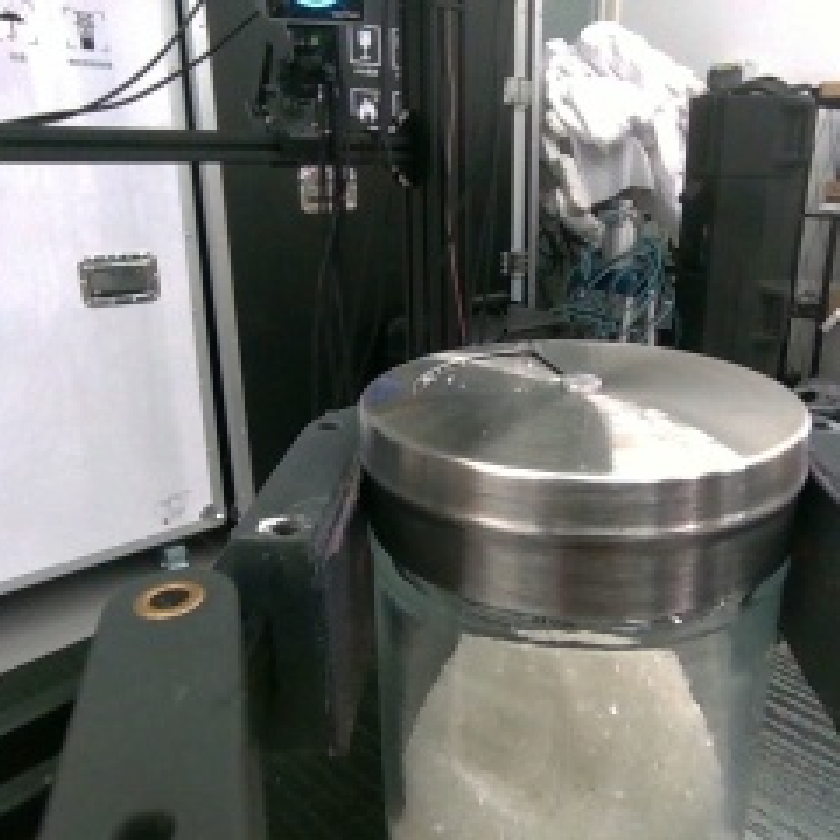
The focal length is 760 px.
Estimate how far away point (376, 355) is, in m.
2.060
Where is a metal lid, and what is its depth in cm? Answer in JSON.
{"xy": [586, 467], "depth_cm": 7.2}
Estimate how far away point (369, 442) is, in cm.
8.3
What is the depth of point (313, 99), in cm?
104.0
